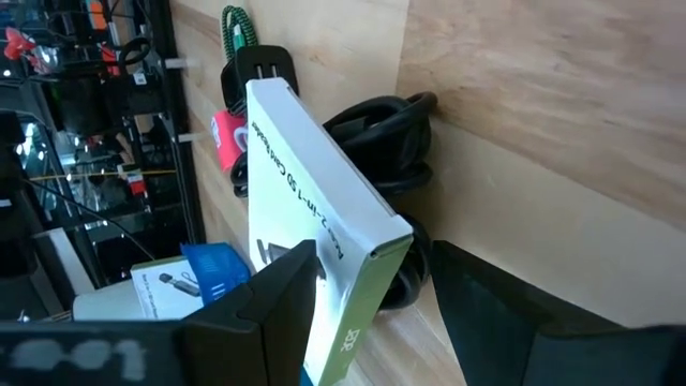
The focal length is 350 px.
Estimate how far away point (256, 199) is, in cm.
13.7
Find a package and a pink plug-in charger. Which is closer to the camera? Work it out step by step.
Package: pixel (315, 203), depth ≈ 9.6 cm
Pink plug-in charger: pixel (229, 130), depth ≈ 23.3 cm
Depths: 9.6 < 23.3
Closer to the camera: package
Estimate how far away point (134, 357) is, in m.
0.035
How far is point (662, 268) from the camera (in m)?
0.074
